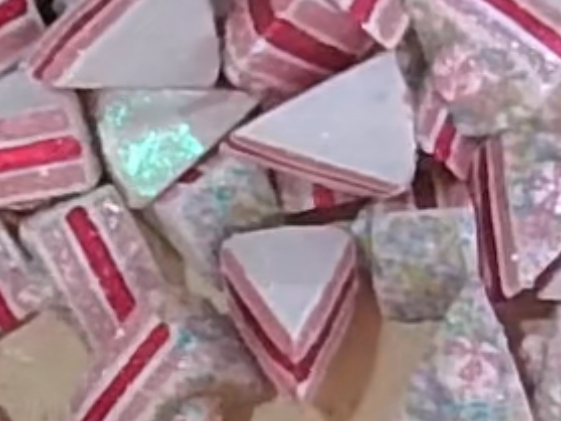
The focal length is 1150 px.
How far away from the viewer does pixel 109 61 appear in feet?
1.889

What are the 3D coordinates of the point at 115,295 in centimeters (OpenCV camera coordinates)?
(-8.7, 4.5, 61.5)

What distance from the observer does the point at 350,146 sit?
0.566 m

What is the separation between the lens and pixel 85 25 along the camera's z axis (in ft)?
1.895

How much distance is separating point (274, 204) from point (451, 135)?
104mm

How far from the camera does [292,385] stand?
0.552 metres

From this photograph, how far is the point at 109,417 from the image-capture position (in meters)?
0.592

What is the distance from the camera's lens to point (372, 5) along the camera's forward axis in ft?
1.898

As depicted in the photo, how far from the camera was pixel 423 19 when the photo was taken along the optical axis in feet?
1.872

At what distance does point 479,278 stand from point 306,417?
11.6 centimetres

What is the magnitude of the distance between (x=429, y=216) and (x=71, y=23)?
205mm

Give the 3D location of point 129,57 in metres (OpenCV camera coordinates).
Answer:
(-0.074, -0.076, 0.579)

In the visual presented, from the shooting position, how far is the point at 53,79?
0.573 m

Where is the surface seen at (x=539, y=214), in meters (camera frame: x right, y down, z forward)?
(0.131, 0.002, 0.574)

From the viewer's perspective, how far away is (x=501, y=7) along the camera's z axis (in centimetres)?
56.4
